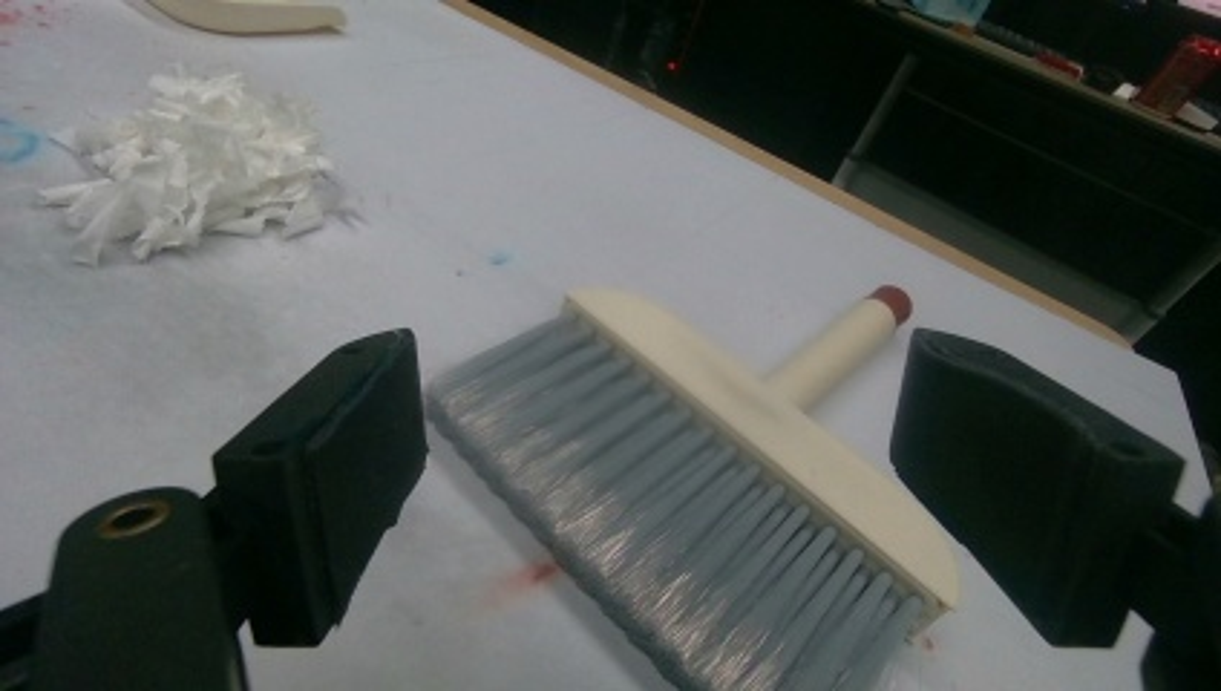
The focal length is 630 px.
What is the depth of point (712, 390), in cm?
23.3
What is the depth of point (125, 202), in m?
0.215
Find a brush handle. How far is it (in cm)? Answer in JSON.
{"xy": [833, 352], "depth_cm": 29.7}
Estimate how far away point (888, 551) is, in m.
0.193
